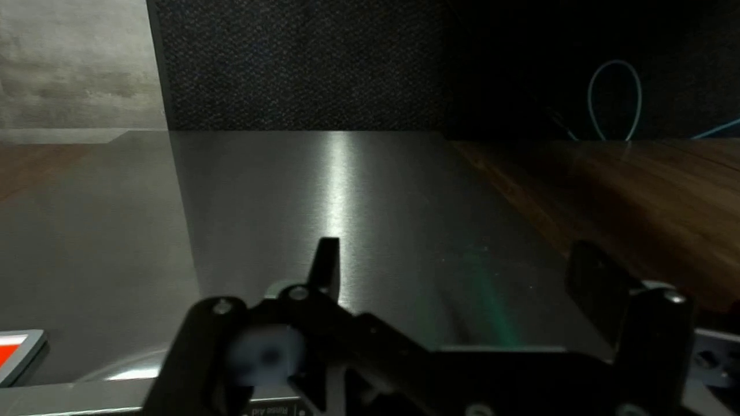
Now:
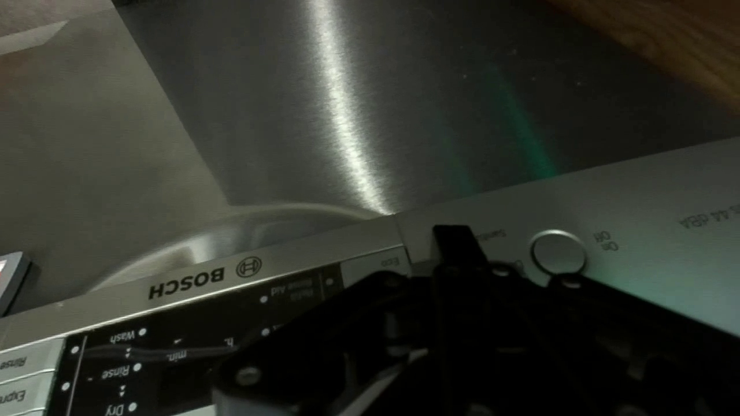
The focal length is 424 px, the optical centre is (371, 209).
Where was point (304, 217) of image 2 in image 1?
hidden
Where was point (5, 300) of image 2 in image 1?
[15, 372]
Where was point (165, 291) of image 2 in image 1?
hidden
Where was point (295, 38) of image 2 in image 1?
[314, 194]
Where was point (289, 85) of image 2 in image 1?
[301, 234]
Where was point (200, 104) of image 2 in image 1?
[223, 232]
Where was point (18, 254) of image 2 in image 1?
[39, 332]
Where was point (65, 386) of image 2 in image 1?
out of view
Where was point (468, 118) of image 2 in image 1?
[440, 296]
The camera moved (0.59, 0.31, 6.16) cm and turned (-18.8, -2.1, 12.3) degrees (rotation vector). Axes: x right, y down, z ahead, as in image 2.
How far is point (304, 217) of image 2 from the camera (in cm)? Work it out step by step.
In image 1: hidden, so can't triangulate
Estimated depth ≈ 23.4 cm
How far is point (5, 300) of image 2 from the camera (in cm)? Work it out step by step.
In image 1: (15, 372)
Lens distortion: small
With the camera's turn undone = (15, 372) rotated by (18.8, 2.1, -12.3) degrees = (94, 285)
Parallax in x = 94 - 5 = 89 px
Pixels from centre = 94 - 371 = -277 px
Depth = (focal length * move right - pixels from centre * move ahead) / parallax = (424 * 0.59 - (-277) * 6.16) / 89 = (250.16 - (-1706.32)) / 89 = 1956.48 / 89 = 22.0 cm
